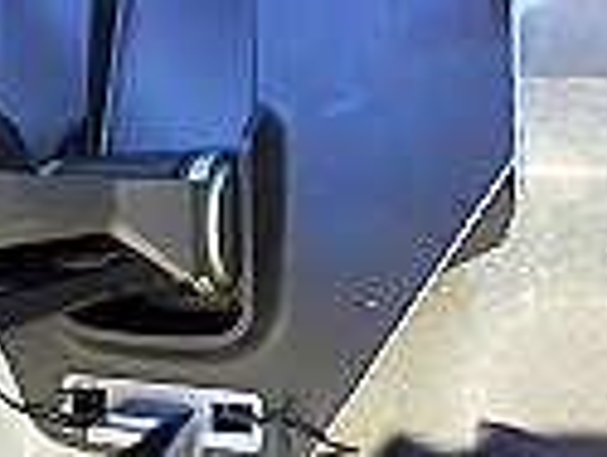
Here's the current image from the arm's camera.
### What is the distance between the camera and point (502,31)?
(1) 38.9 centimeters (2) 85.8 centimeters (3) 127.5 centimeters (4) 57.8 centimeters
(1) 38.9 centimeters

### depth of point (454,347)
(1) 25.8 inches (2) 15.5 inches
(1) 25.8 inches

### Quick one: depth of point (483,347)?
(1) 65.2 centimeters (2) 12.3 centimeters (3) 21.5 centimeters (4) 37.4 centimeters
(1) 65.2 centimeters

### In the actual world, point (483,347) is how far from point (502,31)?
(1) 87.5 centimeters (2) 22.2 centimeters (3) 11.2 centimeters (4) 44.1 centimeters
(4) 44.1 centimeters

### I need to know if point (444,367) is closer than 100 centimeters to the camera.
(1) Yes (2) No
(1) Yes

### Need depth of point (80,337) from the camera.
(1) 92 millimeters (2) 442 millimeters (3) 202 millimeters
(2) 442 millimeters

